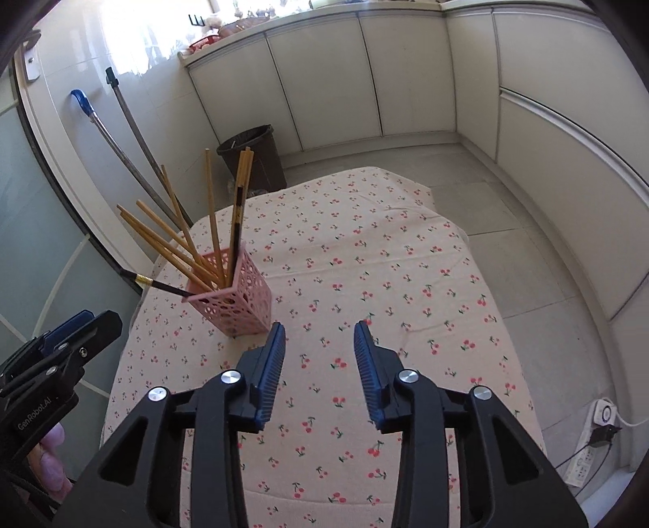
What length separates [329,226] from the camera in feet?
1.367

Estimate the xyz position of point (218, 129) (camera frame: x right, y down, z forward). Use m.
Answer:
(-0.503, -0.688, 1.030)

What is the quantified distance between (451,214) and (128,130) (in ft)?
3.579

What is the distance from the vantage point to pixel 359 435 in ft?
0.681

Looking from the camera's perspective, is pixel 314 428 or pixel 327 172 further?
pixel 327 172

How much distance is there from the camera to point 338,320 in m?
0.305

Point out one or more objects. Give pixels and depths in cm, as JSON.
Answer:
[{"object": "cherry-print cloth", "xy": [385, 263], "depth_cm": 34.4}, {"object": "holder", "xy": [239, 301], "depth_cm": 26.6}]

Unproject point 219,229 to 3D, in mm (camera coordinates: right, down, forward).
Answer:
(-219, -84, 511)

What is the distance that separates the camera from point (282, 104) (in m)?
0.958

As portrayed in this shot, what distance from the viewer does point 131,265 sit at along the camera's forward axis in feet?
1.444

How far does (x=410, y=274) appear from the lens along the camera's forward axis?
322mm

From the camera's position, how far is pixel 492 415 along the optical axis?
0.050m

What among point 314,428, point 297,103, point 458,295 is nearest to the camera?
point 314,428

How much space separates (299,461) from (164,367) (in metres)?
0.252

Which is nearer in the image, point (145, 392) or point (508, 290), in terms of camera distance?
point (145, 392)

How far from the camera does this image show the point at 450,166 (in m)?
0.934

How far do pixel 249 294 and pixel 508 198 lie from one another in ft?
3.162

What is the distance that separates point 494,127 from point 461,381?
0.945 metres
